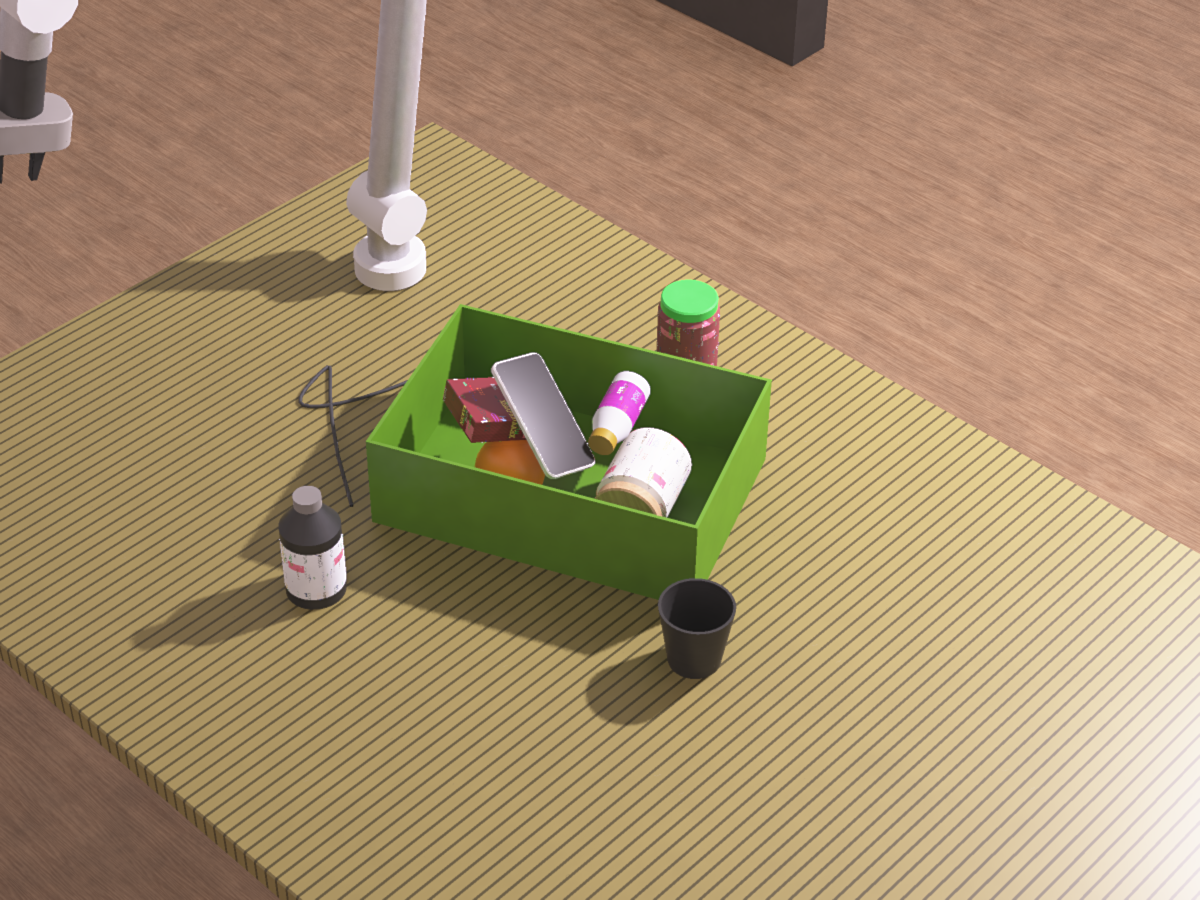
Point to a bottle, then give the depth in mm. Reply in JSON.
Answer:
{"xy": [618, 412], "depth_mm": 2524}

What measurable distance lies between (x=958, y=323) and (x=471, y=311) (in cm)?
179.2

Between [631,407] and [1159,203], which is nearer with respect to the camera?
[631,407]

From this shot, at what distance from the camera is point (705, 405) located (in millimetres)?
2594

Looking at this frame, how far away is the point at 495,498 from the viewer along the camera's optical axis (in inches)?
95.98

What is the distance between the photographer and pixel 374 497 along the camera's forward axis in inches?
98.68

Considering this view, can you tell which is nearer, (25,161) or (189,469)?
(189,469)

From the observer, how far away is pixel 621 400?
2.536 m

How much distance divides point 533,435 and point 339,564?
10.15 inches

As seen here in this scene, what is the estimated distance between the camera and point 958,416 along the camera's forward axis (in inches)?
158.47

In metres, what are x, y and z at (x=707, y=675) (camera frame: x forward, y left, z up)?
(2.361, -0.112, -0.235)

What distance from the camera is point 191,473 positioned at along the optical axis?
8.501ft

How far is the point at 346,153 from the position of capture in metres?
4.622

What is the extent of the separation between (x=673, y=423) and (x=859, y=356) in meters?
1.574

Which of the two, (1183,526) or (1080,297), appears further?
(1080,297)

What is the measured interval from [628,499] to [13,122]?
0.759 m

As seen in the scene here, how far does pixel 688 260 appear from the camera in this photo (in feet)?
14.311

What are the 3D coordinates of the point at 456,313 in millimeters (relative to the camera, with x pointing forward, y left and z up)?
(2623, 166, 158)
